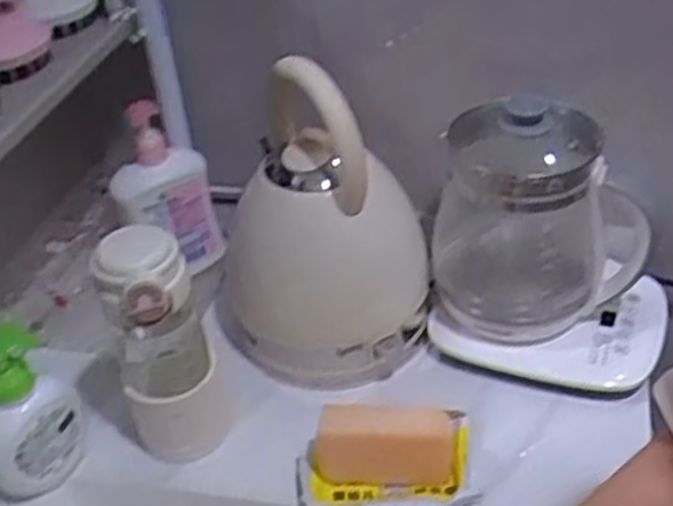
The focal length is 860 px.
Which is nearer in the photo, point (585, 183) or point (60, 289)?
point (585, 183)

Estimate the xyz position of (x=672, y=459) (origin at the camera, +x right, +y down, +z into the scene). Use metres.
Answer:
(0.180, 0.111, 0.456)

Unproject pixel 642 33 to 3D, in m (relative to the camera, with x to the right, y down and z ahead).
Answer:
(0.327, -0.235, 0.914)

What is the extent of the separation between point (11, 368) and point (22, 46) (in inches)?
13.03

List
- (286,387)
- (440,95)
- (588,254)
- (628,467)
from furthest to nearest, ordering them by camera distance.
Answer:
1. (440,95)
2. (286,387)
3. (588,254)
4. (628,467)

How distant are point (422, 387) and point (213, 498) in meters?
0.211

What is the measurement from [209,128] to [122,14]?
0.251 meters

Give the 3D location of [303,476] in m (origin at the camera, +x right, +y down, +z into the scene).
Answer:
(-0.026, 0.178, 0.683)

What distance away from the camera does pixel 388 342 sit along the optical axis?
30.63 inches

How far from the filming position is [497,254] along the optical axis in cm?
78.2

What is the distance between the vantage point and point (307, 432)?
776 millimetres

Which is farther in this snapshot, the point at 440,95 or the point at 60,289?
the point at 440,95

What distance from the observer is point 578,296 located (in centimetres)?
75.6

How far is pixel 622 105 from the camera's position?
897 mm

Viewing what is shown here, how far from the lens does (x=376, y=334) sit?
802mm

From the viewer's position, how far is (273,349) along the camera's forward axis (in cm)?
78.3

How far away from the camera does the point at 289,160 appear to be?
744 millimetres

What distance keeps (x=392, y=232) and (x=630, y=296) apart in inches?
9.18

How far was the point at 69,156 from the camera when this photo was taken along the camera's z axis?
2.840ft

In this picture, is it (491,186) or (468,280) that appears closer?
(491,186)

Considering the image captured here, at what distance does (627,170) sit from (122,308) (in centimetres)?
54.1

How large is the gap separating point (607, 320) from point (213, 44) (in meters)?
0.503

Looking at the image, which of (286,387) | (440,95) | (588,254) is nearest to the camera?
(588,254)
